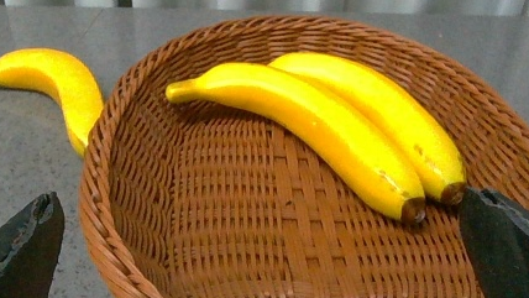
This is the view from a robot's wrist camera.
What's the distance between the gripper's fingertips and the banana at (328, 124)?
About 24.0 centimetres from the banana at (328, 124).
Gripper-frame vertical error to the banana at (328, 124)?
Move 11.4 centimetres down.
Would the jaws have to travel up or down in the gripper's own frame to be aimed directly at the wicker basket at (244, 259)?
Shift down.
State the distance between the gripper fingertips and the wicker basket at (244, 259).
18.5 centimetres.
